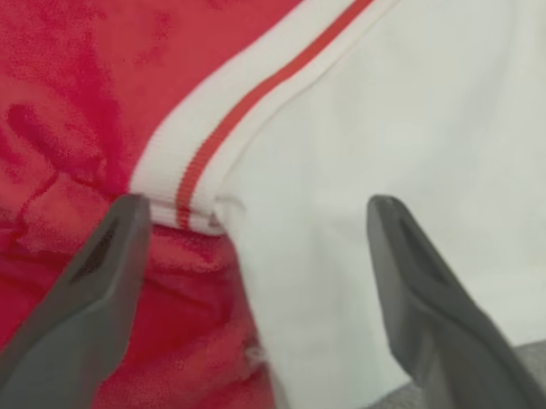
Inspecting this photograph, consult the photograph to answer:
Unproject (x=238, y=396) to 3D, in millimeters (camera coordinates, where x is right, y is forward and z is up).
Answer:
(-7, 118, -41)

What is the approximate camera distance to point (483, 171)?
0.145 metres

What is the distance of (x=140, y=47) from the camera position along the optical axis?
0.123m

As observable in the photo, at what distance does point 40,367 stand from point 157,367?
0.039 meters

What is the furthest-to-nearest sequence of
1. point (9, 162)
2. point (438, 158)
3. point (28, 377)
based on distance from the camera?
point (438, 158), point (9, 162), point (28, 377)

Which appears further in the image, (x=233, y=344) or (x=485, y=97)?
(x=485, y=97)

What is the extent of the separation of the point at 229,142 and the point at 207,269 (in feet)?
0.086

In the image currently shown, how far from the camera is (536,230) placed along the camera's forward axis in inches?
5.80

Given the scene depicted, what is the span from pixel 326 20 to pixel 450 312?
8.8 cm

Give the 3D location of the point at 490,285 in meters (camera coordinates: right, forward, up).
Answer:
(0.055, 0.142, -0.020)

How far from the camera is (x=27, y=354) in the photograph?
6.7cm

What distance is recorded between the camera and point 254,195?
0.107 meters

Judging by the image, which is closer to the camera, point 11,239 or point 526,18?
point 11,239

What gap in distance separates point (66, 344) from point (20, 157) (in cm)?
4.7

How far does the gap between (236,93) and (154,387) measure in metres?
0.063

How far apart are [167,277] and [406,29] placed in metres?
0.088

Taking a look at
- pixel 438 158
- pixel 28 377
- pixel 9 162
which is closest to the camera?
pixel 28 377

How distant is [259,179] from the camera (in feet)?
0.359

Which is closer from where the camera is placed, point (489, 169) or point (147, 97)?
point (147, 97)

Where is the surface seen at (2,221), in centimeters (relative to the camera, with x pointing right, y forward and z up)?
(-5.1, 10.0, -0.3)

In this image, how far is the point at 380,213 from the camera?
0.099m

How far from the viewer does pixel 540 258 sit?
5.78 inches

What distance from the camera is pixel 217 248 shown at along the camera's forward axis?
111mm
